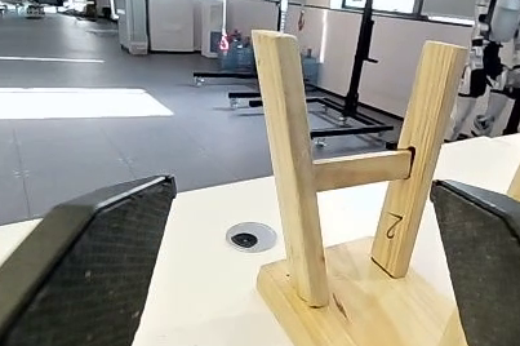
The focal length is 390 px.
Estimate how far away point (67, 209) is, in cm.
6.7
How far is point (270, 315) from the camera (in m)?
0.333
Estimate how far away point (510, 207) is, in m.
0.075
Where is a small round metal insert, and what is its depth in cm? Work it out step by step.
Location: (248, 236)
Edge pixels: (226, 237), (275, 237)
Size in pixels = 275 - 226 = 49 px
True size ~ 5.4 cm
Depth = focal length * true size / size in pixels = 390 * 5.4 / 49 = 43.0 cm
